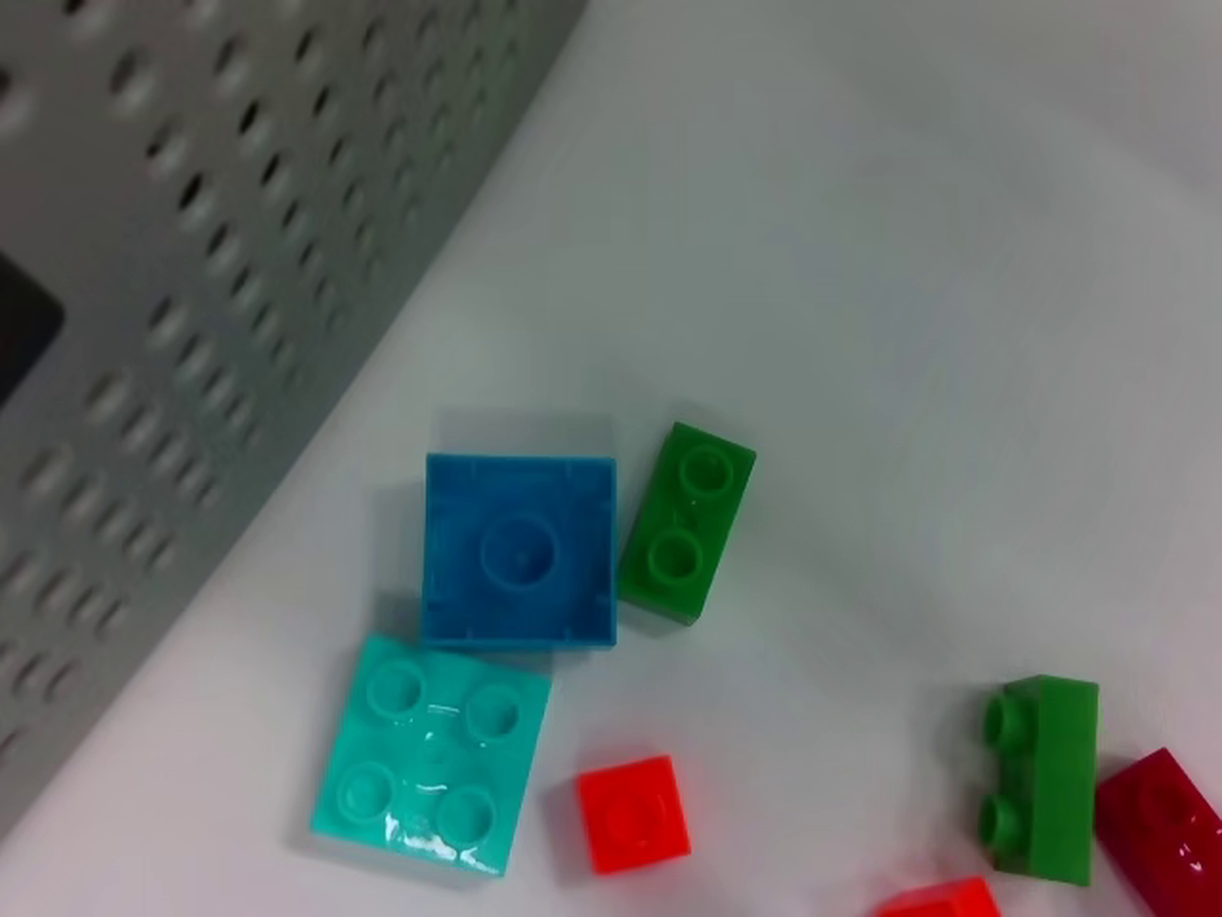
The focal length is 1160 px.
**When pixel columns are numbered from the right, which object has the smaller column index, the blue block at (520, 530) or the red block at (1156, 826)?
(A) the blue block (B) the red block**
B

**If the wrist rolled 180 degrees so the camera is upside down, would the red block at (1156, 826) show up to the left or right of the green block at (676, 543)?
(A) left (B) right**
A

